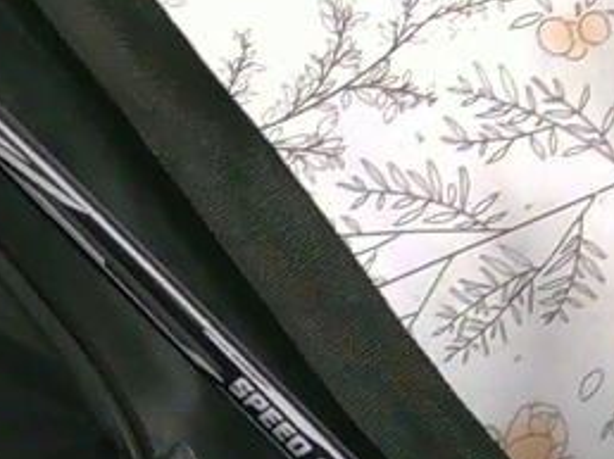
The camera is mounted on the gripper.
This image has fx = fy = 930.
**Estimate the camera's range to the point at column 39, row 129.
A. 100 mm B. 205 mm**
B.

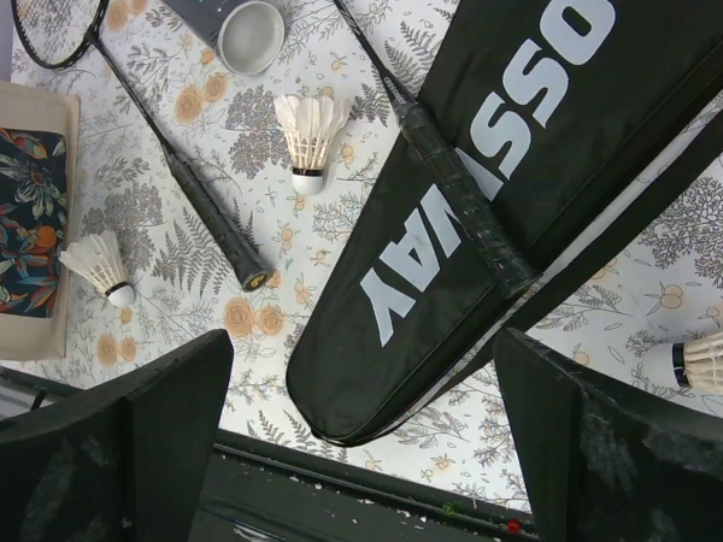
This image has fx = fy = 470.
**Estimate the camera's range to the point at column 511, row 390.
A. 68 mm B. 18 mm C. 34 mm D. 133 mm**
D.

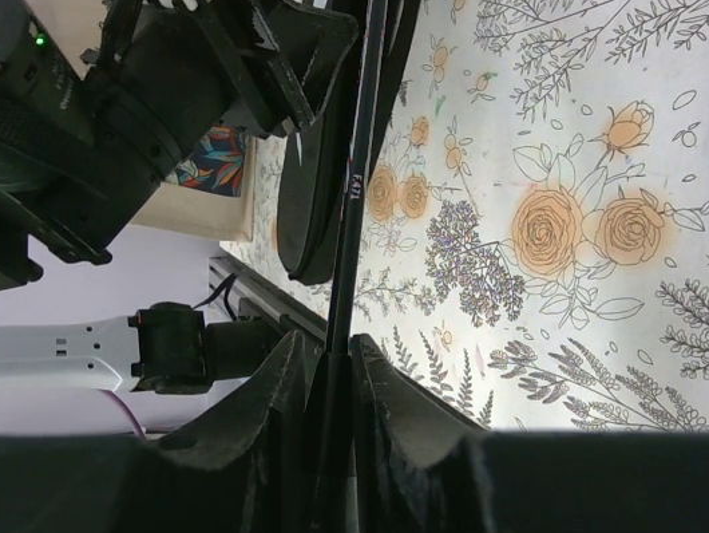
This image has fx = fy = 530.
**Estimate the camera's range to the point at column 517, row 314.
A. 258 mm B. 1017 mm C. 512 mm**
A.

